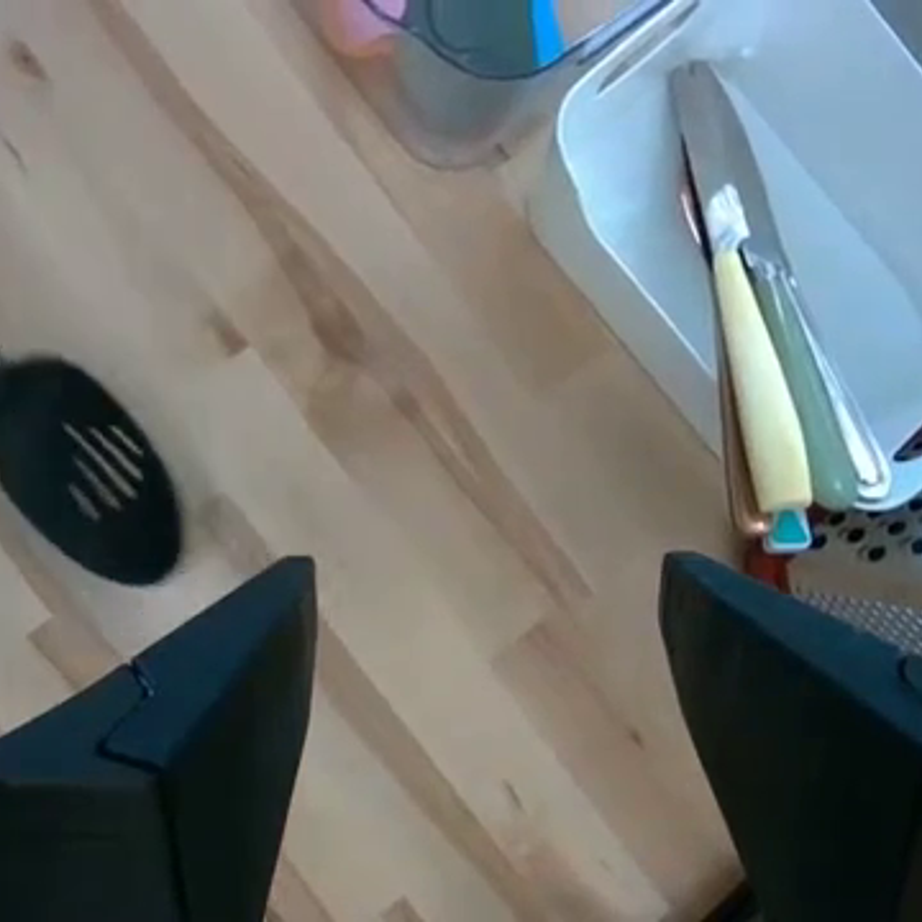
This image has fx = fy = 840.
Question: tcp to the cream handle at column 769, row 421 along the approach axis, how far
Answer: 0.19 meters forward.

Question: Where is the cream handle at column 769, row 421 left-right relative to the gripper fingers, and how far?
Answer: About 0.11 meters to the right.

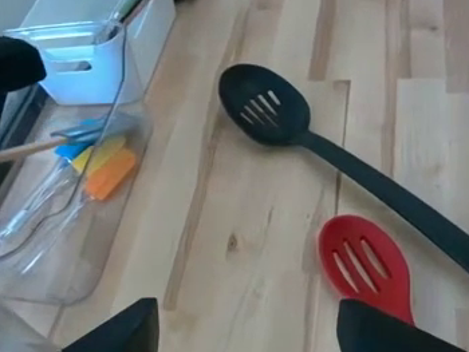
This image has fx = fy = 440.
Question: tcp to the red spoon at column 362, row 258 along the approach axis, how far
Answer: 0.21 meters forward.

Question: Where is the black slotted spoon at column 267, row 107 left-right relative to the gripper fingers, and how far?
Answer: About 0.05 meters to the right.

